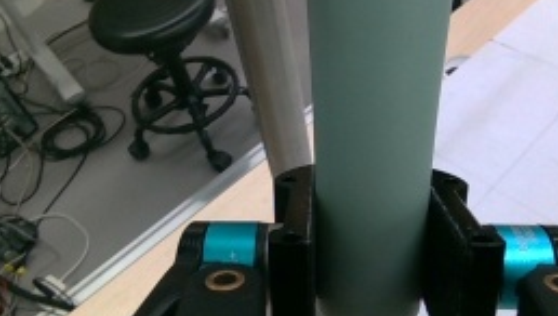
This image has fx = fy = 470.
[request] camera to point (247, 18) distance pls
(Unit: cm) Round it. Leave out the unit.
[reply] 15
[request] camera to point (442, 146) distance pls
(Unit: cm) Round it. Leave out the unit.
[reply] 49
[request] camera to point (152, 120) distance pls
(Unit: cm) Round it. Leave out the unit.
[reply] 143
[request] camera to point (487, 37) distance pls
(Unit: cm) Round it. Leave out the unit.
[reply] 60
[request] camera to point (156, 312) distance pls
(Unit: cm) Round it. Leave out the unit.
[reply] 7
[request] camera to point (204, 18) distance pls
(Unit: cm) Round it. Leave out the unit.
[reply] 118
